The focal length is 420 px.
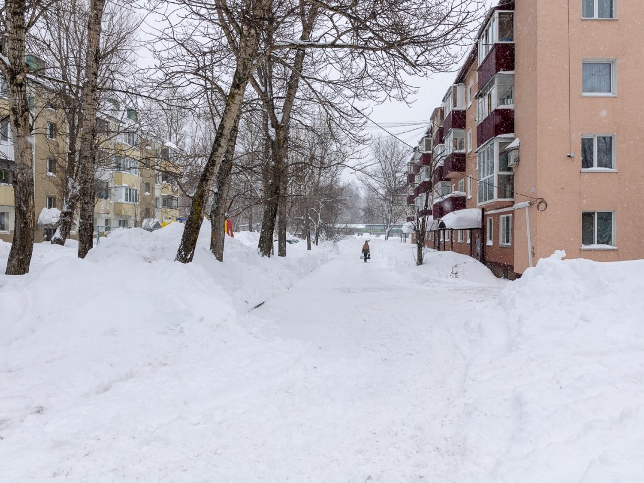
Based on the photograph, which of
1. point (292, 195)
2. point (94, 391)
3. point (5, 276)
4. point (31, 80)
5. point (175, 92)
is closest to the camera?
point (94, 391)

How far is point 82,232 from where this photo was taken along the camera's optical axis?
9.66 metres

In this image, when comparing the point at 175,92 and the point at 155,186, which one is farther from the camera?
the point at 155,186

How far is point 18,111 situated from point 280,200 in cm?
1017

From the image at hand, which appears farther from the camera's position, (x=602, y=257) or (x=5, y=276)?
(x=602, y=257)

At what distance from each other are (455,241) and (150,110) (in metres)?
23.1

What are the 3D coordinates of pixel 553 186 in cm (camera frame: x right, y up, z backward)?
(793, 190, -1414)

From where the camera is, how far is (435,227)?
2697 cm

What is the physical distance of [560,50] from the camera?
46.3 feet

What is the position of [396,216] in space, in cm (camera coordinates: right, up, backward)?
(1173, 393, -6568)

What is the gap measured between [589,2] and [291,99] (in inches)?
428

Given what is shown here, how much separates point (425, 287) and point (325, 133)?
20.5 ft

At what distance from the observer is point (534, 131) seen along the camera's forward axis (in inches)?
567

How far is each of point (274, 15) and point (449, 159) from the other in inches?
729

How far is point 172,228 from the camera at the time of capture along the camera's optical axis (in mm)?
13089

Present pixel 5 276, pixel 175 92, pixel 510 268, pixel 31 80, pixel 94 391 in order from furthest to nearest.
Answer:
pixel 510 268, pixel 175 92, pixel 31 80, pixel 5 276, pixel 94 391

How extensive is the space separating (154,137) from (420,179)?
31.8m

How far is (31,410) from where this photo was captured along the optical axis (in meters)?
3.80

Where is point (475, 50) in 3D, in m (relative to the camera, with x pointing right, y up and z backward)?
(7.53, 9.39, -20.41)

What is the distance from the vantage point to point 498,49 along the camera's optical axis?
1641cm

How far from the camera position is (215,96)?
12109 mm

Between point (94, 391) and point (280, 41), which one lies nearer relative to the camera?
point (94, 391)

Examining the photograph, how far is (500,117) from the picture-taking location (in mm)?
16533
